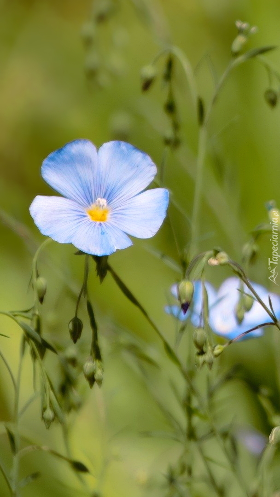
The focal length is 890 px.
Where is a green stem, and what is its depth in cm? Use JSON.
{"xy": [198, 189], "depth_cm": 22.4}
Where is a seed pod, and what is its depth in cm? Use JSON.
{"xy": [185, 294], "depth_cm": 19.1}
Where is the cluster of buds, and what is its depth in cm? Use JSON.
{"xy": [205, 349], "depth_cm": 19.2}
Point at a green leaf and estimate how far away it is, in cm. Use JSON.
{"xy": [11, 439], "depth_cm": 19.6}
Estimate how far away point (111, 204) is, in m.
0.206
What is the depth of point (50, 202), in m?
0.189
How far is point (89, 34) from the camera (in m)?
0.284
